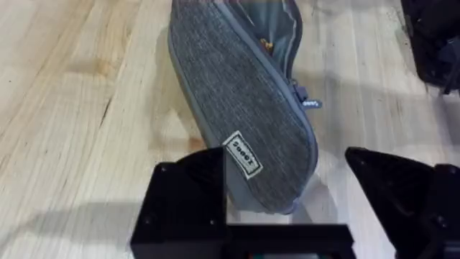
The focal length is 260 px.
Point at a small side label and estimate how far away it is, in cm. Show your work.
Pixel: (238, 148)
Endpoints: (230, 136), (256, 174)
Apparent span = √((256 - 230)² + (174 - 136)²) = 46 px
Physical span ≈ 3.7 cm
Distance = focal length · physical span / apparent span = 260 · 3.7 / 46 = 20.9 cm
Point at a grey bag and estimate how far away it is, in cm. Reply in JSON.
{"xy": [233, 39], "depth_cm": 19.4}
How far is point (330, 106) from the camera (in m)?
0.311
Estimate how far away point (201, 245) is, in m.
0.098
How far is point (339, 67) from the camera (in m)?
0.340
